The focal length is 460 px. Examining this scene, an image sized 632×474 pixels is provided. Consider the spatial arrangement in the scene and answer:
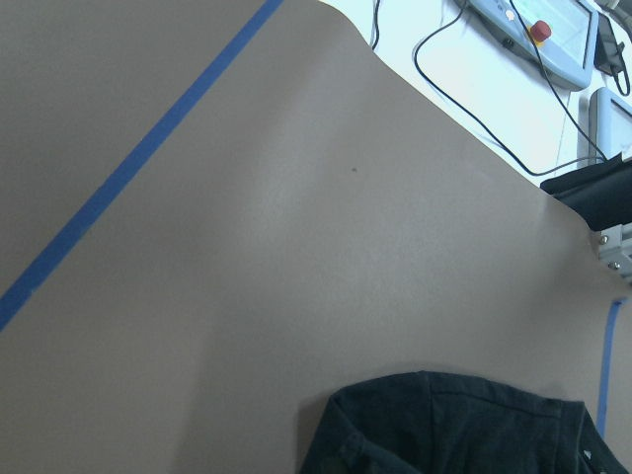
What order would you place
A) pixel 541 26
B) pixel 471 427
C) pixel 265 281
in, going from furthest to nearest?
pixel 541 26 → pixel 471 427 → pixel 265 281

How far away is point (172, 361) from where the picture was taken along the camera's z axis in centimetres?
24.2

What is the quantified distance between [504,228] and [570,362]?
0.121 m

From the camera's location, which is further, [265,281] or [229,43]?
[229,43]

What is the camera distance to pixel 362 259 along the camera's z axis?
1.041ft

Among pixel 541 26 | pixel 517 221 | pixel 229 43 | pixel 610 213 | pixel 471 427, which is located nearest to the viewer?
pixel 471 427

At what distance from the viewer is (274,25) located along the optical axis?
35.3cm

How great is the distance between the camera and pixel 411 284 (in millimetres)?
329

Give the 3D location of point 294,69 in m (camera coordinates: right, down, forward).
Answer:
(-0.016, -0.128, 0.347)

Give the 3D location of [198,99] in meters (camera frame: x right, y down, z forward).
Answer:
(-0.077, -0.092, 0.302)

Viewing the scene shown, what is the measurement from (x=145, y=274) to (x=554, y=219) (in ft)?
1.185

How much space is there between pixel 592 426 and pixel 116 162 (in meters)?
0.386

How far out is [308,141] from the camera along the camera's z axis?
13.02 inches

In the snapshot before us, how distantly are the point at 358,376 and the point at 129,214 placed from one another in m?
0.167

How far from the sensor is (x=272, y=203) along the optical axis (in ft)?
0.985

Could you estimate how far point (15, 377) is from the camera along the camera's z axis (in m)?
0.210

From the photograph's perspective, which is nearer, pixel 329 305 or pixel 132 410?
pixel 132 410

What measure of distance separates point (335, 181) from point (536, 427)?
0.227m

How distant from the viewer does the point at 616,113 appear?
2.360 feet

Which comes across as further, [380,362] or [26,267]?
[380,362]

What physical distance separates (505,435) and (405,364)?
88 millimetres

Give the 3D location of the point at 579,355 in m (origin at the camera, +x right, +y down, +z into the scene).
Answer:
(0.218, 0.097, 0.380)

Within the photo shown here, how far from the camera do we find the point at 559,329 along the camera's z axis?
0.380 meters
